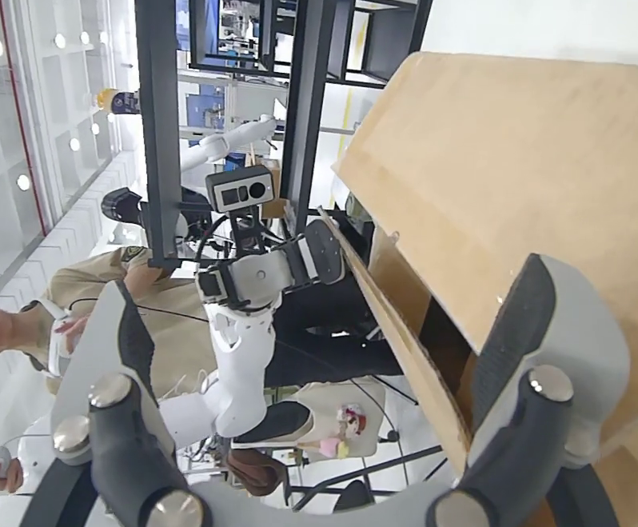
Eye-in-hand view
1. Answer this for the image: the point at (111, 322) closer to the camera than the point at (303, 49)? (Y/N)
Y
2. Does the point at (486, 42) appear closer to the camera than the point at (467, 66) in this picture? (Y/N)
N
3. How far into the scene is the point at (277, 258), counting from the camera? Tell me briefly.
The point at (277, 258) appears at a camera distance of 38.2 centimetres.
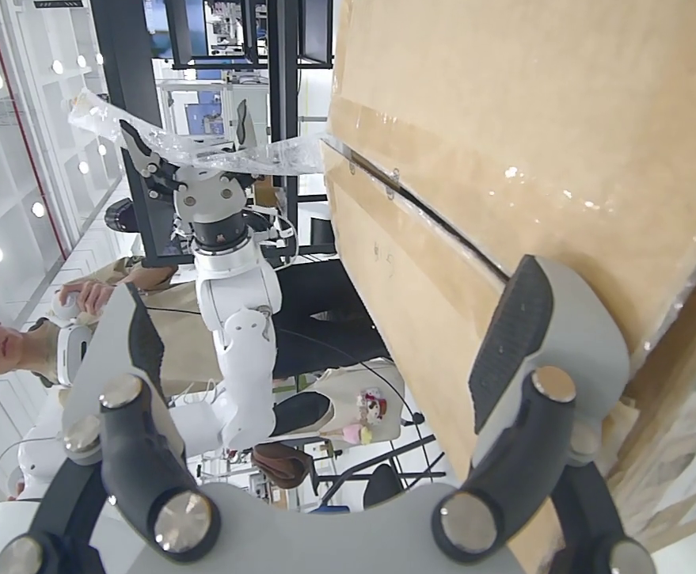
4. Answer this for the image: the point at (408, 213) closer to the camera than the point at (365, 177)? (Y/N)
Y
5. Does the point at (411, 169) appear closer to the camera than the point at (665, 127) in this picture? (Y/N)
N
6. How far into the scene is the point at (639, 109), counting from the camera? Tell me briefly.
The point at (639, 109) appears at a camera distance of 8.0 centimetres.
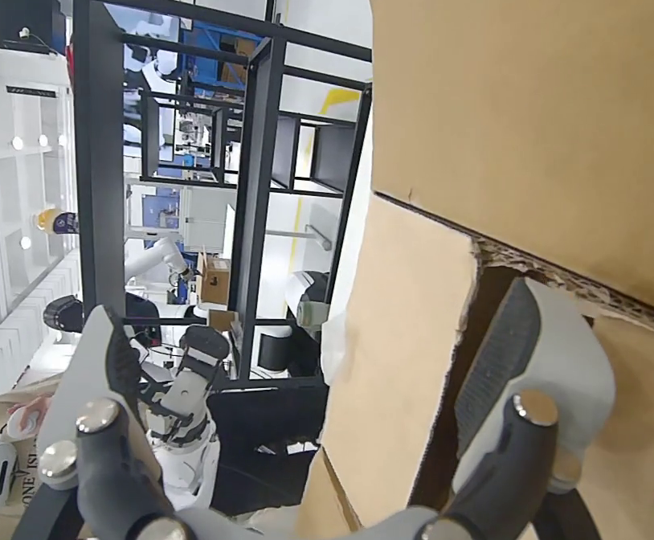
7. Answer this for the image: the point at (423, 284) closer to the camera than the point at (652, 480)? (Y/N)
N
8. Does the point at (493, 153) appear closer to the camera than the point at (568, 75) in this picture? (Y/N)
N
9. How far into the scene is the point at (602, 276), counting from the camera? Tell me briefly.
The point at (602, 276) appears at a camera distance of 10.9 centimetres.
